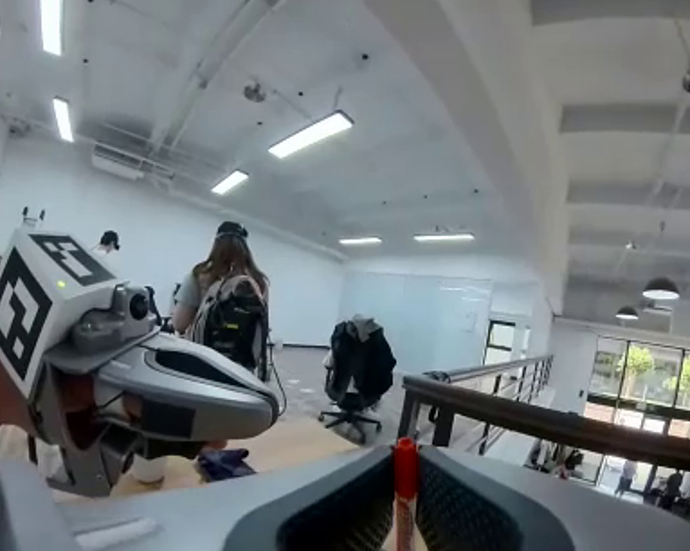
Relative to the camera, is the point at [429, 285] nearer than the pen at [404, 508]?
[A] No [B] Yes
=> A
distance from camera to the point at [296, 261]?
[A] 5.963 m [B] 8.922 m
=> A
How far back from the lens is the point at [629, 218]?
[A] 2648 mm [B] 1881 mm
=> A
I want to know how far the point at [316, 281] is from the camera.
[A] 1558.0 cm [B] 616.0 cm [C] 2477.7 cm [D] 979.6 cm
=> B
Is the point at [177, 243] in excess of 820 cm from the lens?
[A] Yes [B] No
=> B
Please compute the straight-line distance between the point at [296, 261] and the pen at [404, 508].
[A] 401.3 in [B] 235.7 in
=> B
